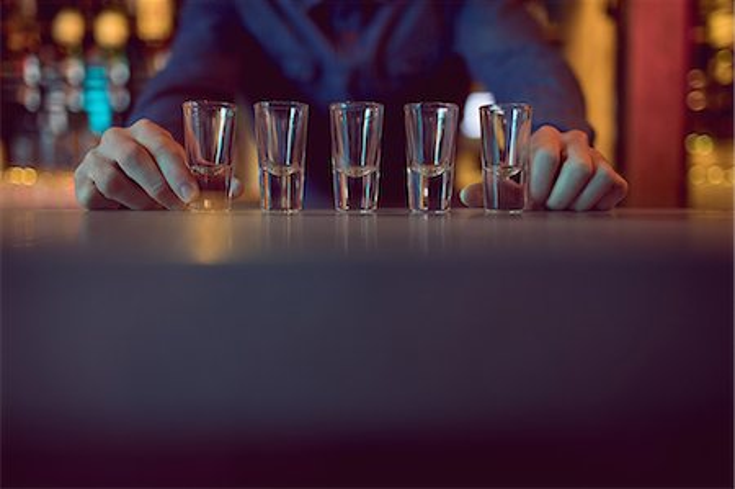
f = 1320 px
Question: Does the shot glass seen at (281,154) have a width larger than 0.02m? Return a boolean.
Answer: True

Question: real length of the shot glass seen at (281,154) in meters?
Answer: 0.10

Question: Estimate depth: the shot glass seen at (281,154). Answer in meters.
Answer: 1.20

